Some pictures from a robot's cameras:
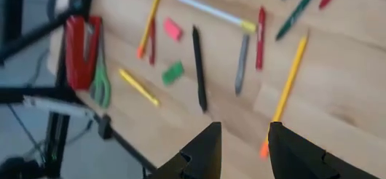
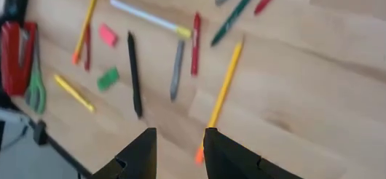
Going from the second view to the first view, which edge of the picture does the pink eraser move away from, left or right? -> Left
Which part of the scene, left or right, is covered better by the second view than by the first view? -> Right
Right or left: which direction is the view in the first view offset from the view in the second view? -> Left
